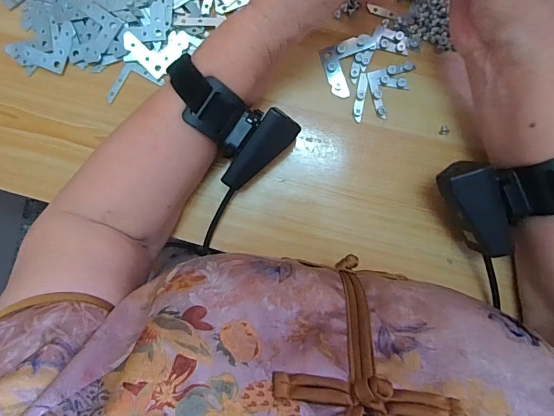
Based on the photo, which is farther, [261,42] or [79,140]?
[79,140]

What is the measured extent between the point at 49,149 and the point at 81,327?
0.727 feet

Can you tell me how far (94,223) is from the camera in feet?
0.862

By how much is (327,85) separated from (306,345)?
0.226 m

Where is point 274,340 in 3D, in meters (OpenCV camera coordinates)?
(-0.002, 0.067, 0.202)

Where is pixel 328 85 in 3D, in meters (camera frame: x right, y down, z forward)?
(0.044, -0.107, 0.341)

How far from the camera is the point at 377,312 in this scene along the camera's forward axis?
22.8 centimetres

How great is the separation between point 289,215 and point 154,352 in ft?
0.621

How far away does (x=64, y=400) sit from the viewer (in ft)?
0.522

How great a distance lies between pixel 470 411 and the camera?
18.6 centimetres

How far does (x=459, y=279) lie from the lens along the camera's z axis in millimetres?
338

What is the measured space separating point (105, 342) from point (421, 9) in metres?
0.349

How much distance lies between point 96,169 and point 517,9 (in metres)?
0.292

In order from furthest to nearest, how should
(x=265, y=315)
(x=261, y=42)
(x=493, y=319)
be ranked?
(x=261, y=42)
(x=493, y=319)
(x=265, y=315)

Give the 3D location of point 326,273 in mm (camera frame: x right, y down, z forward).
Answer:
(30, 40, 247)

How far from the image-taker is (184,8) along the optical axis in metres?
0.333

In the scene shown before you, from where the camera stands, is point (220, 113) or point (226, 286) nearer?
point (226, 286)

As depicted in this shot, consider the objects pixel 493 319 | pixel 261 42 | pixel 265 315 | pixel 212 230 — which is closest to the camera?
pixel 265 315

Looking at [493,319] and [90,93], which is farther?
[90,93]

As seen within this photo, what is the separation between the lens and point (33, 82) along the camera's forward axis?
13.45 inches

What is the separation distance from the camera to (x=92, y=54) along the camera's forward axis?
334mm

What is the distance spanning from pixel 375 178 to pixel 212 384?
0.732 ft

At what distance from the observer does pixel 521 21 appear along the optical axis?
0.250m
